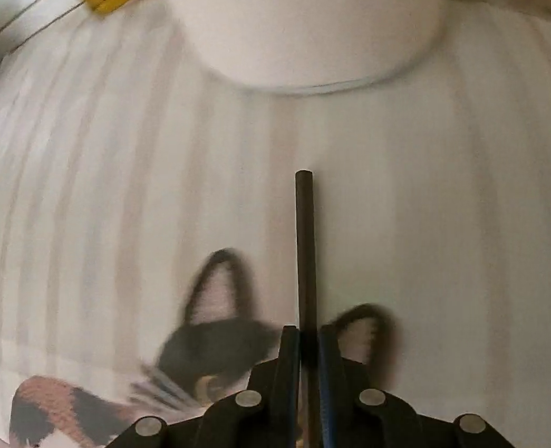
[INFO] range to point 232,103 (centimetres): 17
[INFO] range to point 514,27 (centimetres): 15
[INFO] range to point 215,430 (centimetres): 6
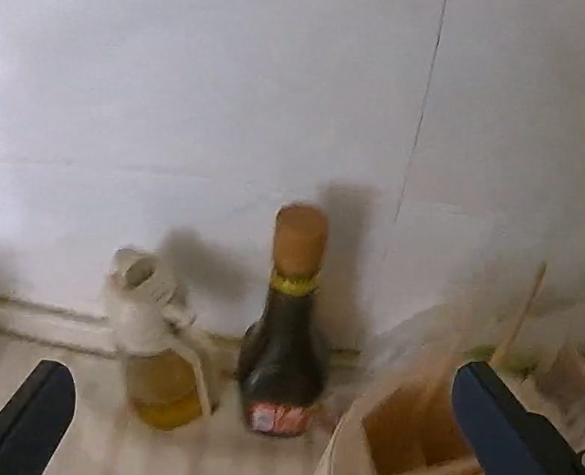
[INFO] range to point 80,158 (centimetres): 30
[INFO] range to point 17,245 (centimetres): 37
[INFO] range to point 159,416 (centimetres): 38
